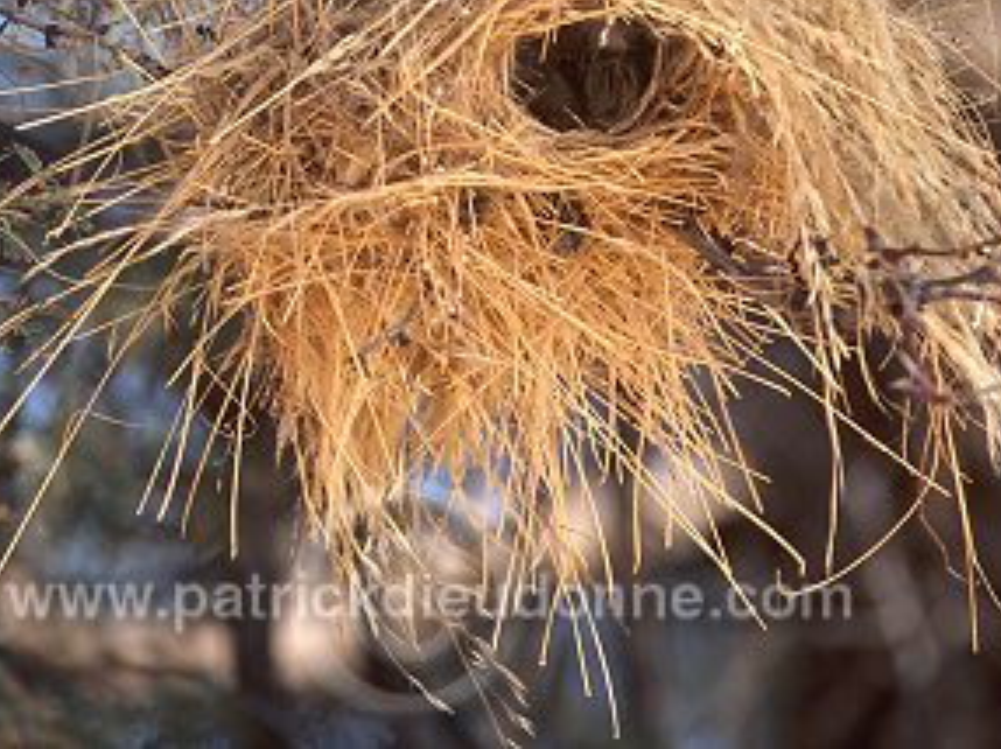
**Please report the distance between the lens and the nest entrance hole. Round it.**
120 centimetres

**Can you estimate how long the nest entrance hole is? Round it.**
5 centimetres

